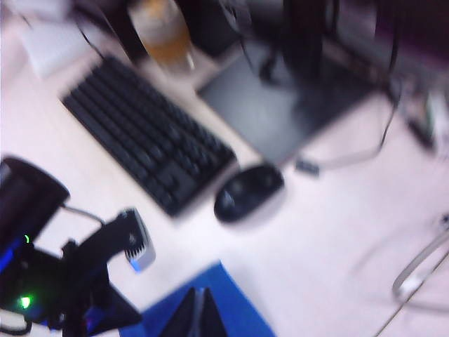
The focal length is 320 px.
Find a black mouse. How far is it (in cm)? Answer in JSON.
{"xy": [253, 185], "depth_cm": 44.3}
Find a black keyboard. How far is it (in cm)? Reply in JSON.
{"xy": [172, 156], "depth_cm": 49.5}
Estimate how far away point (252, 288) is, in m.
0.407
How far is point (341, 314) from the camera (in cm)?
37.3
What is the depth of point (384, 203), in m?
0.425
